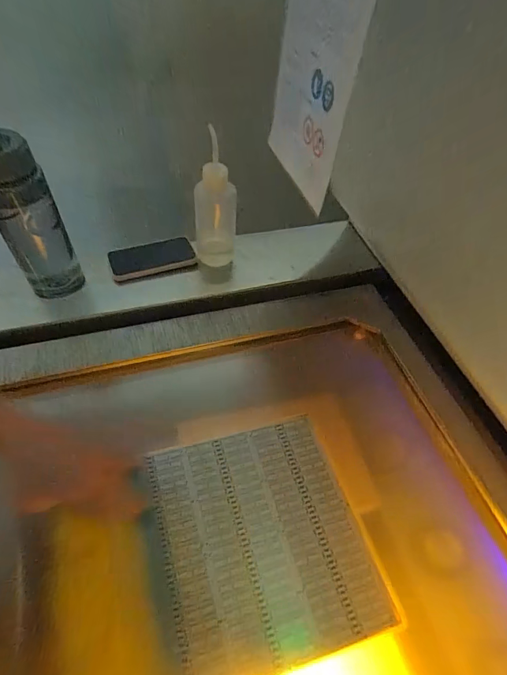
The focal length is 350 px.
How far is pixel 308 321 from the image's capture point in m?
0.695

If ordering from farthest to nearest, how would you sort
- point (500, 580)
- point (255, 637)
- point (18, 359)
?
point (500, 580), point (18, 359), point (255, 637)

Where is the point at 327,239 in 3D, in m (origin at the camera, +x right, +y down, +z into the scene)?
(0.163, -0.208, 0.836)

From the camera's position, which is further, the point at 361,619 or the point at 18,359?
the point at 18,359

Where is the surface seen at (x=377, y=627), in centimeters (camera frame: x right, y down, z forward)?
(15.4, 36.1, 39.0)

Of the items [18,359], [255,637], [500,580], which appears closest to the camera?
[255,637]

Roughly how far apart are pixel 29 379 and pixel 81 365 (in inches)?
3.18

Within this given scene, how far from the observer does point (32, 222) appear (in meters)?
0.561

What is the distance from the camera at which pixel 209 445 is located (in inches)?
20.87

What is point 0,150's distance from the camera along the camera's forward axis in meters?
0.481

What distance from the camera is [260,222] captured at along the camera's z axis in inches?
34.23

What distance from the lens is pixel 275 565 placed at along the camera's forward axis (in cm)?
42.8

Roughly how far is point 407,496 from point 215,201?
726mm

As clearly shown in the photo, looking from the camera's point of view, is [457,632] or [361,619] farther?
[457,632]

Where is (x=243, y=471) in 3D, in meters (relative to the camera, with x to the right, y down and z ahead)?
(-0.015, 0.204, 0.505)

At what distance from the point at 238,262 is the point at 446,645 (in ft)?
2.943

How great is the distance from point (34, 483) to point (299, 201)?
2.279 feet

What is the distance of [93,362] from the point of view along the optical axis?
59.1cm

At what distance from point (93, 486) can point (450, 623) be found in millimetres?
769

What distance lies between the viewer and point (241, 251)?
0.769 m

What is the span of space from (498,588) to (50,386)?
92.1cm

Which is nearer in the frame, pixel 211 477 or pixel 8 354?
pixel 211 477

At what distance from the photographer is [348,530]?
0.464 metres
